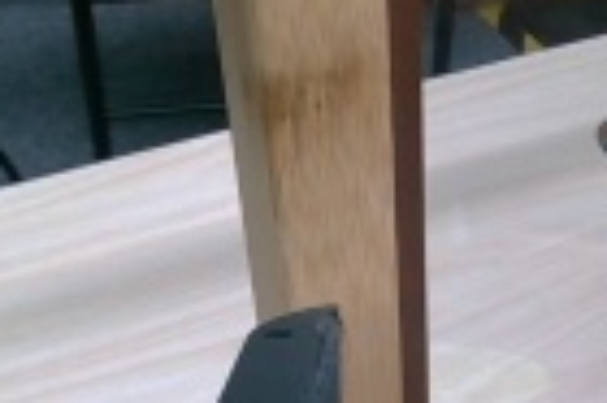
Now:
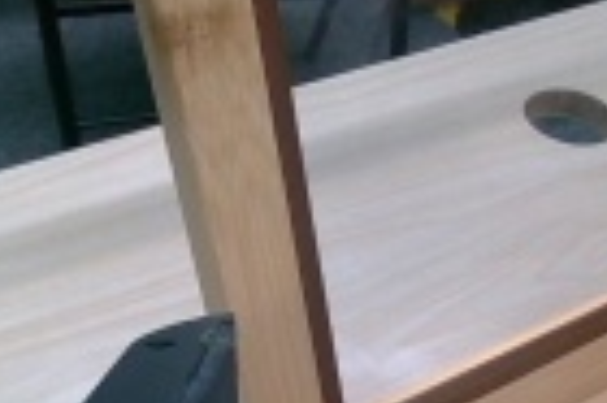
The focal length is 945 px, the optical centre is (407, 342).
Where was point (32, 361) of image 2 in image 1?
out of view
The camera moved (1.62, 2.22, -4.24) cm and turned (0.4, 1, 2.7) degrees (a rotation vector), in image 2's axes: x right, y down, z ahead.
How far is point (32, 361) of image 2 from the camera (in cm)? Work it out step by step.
Same point in image 1: out of view, so can't triangulate
Depth by eye: about 34.2 cm
